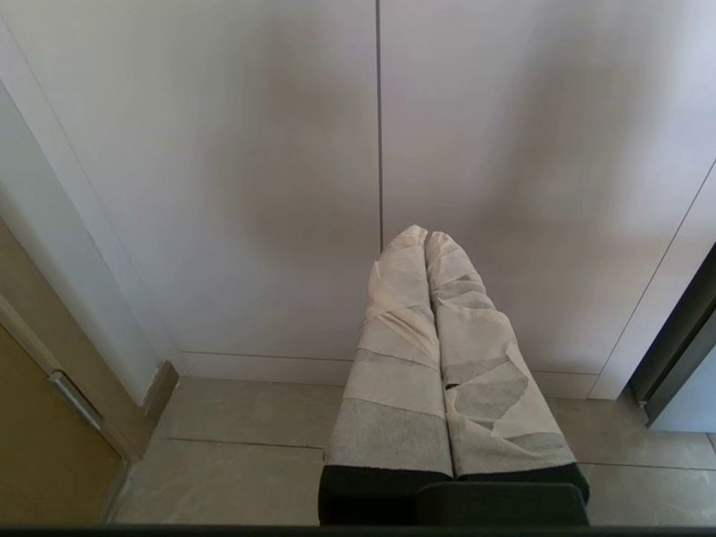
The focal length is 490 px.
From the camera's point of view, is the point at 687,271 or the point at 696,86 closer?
the point at 696,86

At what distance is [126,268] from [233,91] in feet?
1.328

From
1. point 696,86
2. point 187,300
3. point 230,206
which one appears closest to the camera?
point 696,86

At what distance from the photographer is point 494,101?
61.4cm

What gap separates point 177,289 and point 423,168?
0.498 metres

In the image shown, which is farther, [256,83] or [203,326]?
[203,326]

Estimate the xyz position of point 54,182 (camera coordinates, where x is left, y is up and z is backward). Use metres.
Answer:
(0.436, 0.124, -0.731)

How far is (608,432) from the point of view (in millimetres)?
1031

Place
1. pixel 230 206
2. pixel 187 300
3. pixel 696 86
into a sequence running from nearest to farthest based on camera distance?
1. pixel 696 86
2. pixel 230 206
3. pixel 187 300

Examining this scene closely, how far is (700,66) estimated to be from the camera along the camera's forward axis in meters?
0.565

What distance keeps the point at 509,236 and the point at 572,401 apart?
21.02 inches

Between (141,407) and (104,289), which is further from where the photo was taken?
(141,407)

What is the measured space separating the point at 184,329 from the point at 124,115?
0.456m

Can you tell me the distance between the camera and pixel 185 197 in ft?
2.471

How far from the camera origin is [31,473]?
28.04 inches

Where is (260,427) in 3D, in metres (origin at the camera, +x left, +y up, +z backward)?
(0.205, -0.335, -1.045)

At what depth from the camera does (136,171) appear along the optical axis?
72.6cm

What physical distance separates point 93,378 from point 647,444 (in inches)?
42.32

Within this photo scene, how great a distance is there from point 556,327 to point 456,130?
46.5 centimetres

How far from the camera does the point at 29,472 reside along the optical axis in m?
0.706

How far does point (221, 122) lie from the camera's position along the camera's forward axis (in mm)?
663

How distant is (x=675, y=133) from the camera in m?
0.628

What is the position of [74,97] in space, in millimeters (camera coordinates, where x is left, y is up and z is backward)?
(361, 218, -648)
